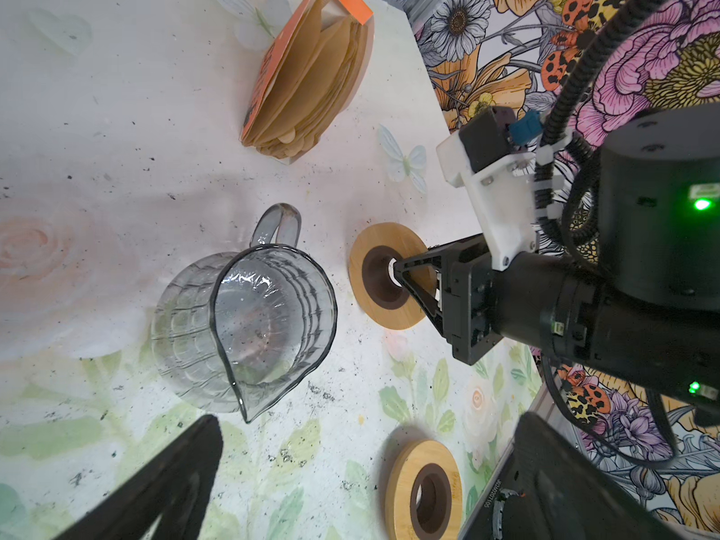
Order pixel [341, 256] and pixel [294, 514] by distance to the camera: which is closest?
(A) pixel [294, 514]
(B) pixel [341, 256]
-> (A) pixel [294, 514]
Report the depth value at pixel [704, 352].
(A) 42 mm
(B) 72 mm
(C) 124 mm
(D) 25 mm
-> (C) 124 mm
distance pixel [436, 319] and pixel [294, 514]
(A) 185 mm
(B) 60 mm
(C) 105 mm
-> (A) 185 mm
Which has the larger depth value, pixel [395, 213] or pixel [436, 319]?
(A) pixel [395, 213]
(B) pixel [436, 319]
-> (A) pixel [395, 213]
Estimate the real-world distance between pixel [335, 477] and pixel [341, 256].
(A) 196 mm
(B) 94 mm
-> (A) 196 mm
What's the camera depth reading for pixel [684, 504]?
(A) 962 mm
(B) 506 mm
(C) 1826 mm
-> (B) 506 mm
